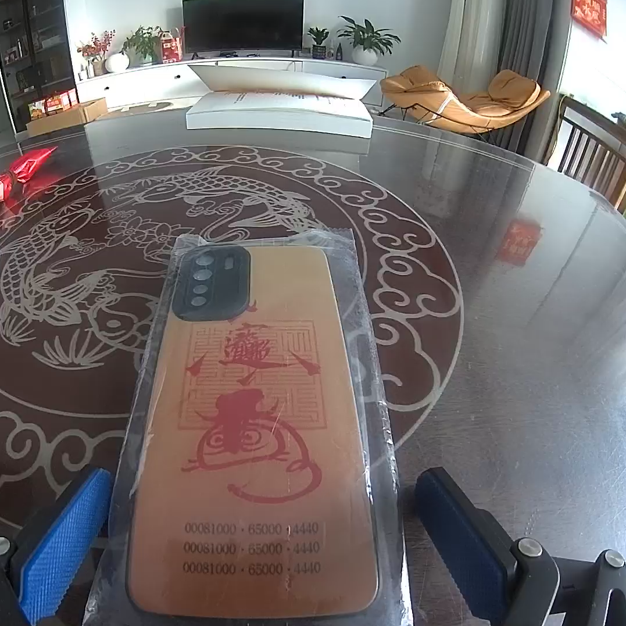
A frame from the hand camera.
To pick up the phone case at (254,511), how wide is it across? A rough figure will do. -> 6cm
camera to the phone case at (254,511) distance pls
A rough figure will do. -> 8cm
